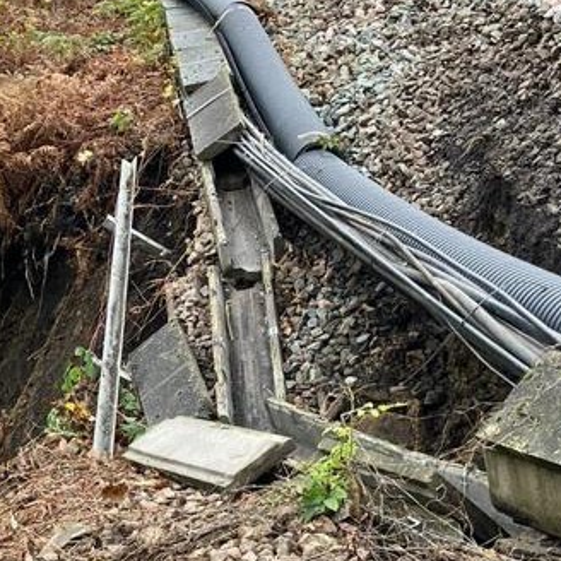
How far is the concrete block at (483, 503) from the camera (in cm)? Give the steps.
Opposite edges: (443, 464), (531, 540)
Physical size ≈ 40.5 cm
Size in pixels = √((531 − 443)² + (540 − 464)²) = 116 px
Focal length ≈ 980 px
Depth = focal length × physical size / size in pixels = 980 × 40.5 / 116 = 342.2 cm
